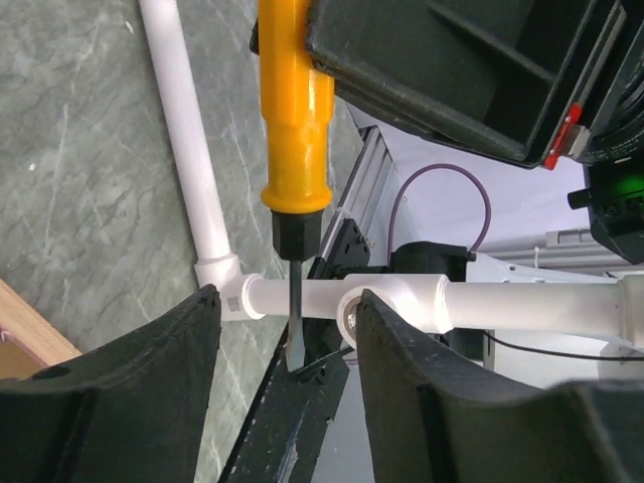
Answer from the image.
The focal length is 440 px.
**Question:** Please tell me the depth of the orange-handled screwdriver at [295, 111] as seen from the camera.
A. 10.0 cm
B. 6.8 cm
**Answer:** A.

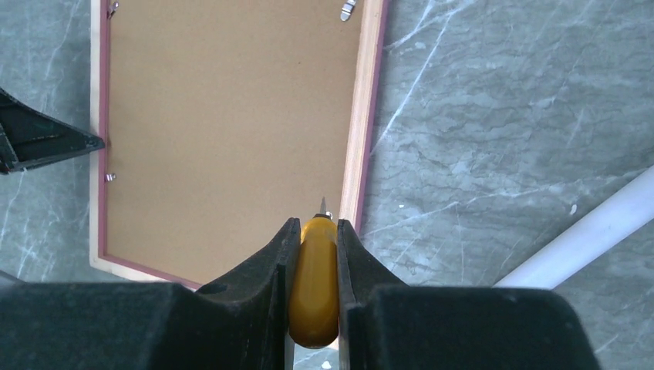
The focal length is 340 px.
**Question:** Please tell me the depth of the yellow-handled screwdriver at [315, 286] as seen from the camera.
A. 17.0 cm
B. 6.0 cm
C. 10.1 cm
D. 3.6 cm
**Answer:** C.

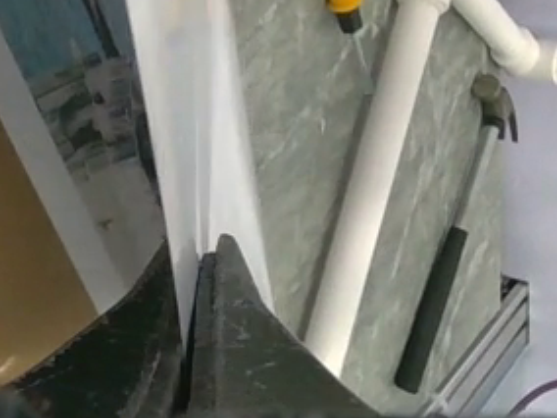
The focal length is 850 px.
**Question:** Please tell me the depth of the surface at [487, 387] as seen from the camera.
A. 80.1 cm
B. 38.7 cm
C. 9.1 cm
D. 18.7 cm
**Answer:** A.

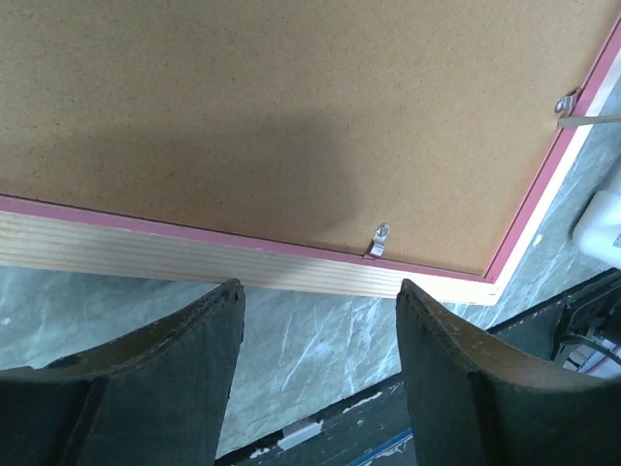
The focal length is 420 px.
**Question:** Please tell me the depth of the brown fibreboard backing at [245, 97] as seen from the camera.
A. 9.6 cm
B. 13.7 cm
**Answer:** B.

